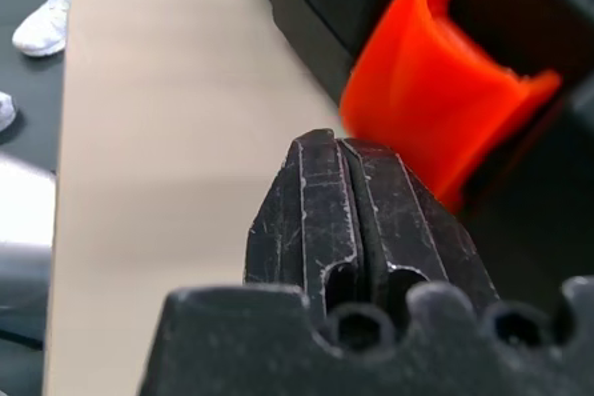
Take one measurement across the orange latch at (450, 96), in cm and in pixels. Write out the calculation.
Real size ≈ 2.9 cm
Opposite edges: (373, 32), (504, 142)
Apparent size = √((504 - 373)² + (142 - 32)²) = 171 px
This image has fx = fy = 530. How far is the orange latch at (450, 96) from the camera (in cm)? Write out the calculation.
Depth = focal length · real size / apparent size = 530 · 2.9 / 171 = 9.0 cm
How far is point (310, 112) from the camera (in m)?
0.153
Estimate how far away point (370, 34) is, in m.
0.099
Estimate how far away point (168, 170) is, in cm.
14.0
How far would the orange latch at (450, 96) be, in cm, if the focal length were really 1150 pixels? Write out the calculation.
Depth = focal length · real size / apparent size = 1150 · 2.9 / 171 = 19.5 cm
